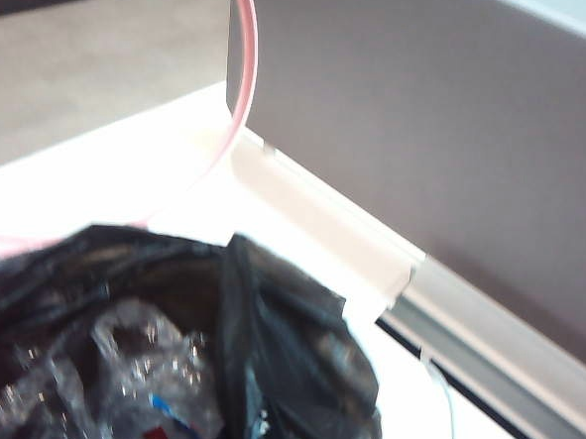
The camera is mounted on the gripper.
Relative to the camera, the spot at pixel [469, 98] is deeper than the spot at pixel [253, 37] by 18.3 centimeters.
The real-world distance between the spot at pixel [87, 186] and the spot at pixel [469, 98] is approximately 52.0 centimeters.
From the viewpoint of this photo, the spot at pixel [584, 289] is 49.6 centimeters away.
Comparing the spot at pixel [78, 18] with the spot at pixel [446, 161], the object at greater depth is the spot at pixel [78, 18].
